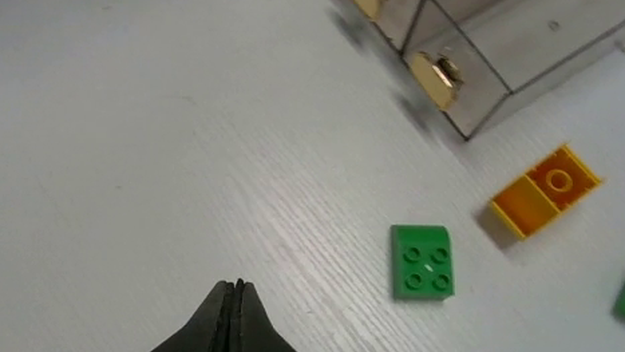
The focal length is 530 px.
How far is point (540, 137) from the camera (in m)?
0.353
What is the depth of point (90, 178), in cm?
35.3
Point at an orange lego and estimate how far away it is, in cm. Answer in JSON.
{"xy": [544, 194], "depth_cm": 29.6}
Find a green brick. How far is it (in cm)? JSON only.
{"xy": [422, 261], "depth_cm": 31.2}
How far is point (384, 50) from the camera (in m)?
0.374
